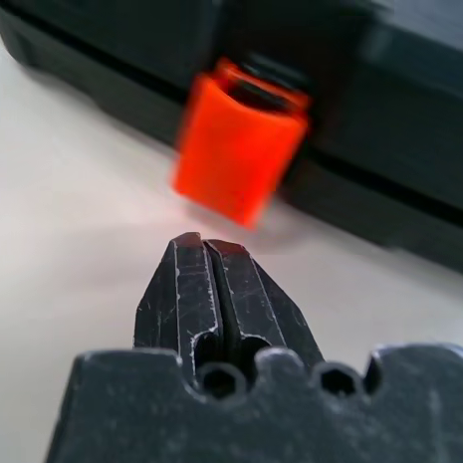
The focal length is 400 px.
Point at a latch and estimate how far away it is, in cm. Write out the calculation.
Position in the image: (239, 147)
Opposite edges: (202, 204), (264, 80)
Size in pixels = √((264 - 202)² + (204 - 80)²) = 139 px
Actual size ≈ 3.6 cm
Distance = focal length × actual size / size in pixels = 400 × 3.6 / 139 = 10.4 cm
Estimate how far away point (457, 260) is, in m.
0.13
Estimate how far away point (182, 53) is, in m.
0.10
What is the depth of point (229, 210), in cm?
11.0
